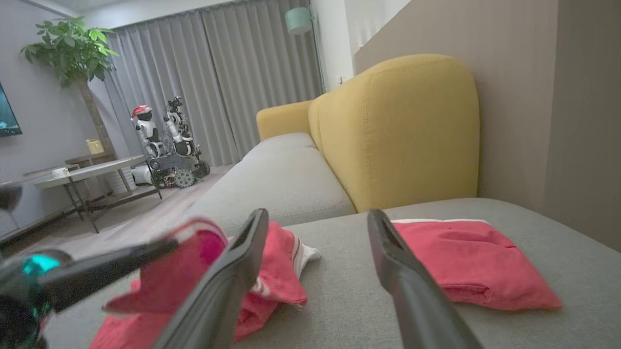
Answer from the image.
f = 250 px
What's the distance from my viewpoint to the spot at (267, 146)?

approx. 7 ft

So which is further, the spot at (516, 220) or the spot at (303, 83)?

the spot at (303, 83)

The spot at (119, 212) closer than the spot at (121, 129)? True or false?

true

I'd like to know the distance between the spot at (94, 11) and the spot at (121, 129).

approx. 5 ft

